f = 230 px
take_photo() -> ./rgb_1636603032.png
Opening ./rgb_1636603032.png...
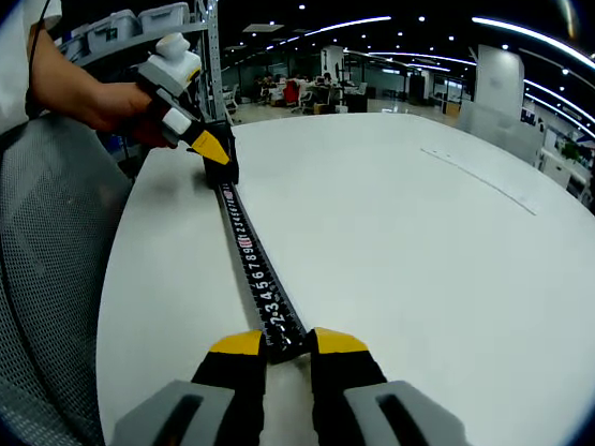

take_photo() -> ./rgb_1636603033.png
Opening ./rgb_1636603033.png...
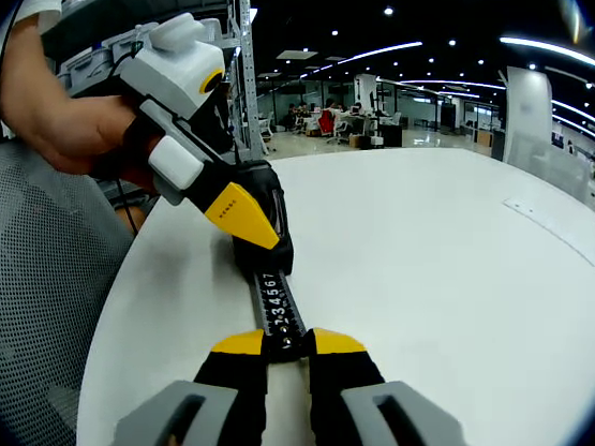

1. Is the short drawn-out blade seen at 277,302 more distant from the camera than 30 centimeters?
nope
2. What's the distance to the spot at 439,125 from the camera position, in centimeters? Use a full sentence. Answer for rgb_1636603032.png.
Seen from the camera, the spot at 439,125 lies at a depth of 75.1 centimeters.
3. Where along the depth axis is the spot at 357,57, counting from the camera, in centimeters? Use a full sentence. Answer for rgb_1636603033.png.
The z-distance from the camera to the spot at 357,57 is 461.2 centimeters.
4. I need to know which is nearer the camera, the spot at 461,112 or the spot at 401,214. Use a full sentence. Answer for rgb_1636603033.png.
Of the spot at 461,112 and the spot at 401,214, the camera is closer to the spot at 401,214.
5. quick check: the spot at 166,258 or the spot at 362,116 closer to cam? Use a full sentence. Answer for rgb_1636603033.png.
Between the spot at 362,116 and the spot at 166,258, the nearer to the camera turns out to be the spot at 166,258.
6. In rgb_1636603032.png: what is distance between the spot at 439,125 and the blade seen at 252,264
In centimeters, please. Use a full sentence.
The distance from the spot at 439,125 to the blade seen at 252,264 is 96.3 centimeters.
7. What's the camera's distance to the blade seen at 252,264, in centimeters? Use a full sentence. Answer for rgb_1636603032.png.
Relative to the camera, the blade seen at 252,264 sits at a depth of 16.7 centimeters.
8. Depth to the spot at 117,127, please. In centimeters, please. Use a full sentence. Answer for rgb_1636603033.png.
The distance between the lens and the spot at 117,127 is 10.5 centimeters.
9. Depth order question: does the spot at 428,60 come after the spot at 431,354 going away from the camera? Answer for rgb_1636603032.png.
yep
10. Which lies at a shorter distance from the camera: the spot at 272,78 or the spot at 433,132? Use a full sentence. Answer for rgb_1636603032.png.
Of the spot at 272,78 and the spot at 433,132, the one in front from the camera's view is the spot at 433,132.
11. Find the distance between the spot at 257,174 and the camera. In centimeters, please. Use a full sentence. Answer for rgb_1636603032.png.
The camera sees the spot at 257,174 at a depth of 32.5 centimeters.
